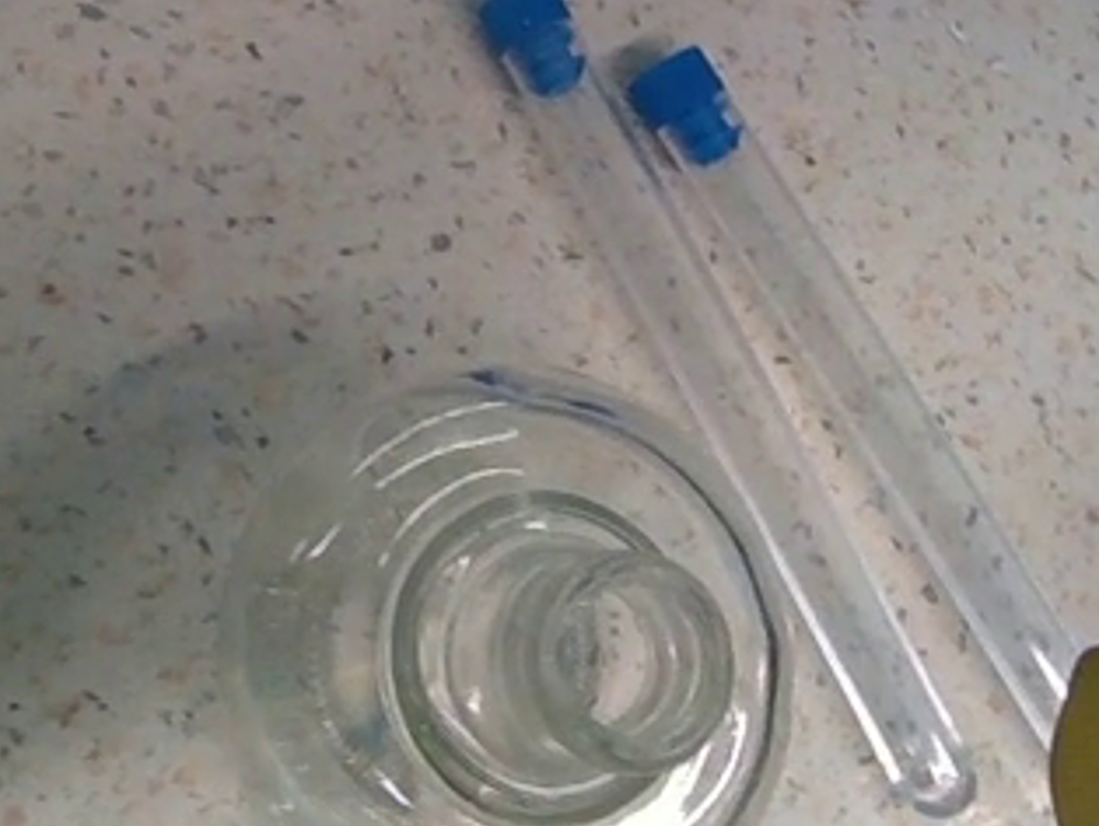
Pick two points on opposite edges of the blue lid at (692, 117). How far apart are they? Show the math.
Real span ≈ 2.1 cm
Edges: (658, 60), (717, 159)
Span in pixels = √((717 - 658)² + (159 - 60)²) = 115 px
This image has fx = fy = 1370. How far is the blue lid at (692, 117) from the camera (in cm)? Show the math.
Depth = focal length · real span / span in pixels = 1370 · 2.1 / 115 = 25.0 cm
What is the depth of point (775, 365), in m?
0.25
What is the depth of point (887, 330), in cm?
25.6
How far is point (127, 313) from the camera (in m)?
0.23
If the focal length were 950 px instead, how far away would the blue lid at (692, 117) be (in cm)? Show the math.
Depth = focal length · real span / span in pixels = 950 · 2.1 / 115 = 17.3 cm
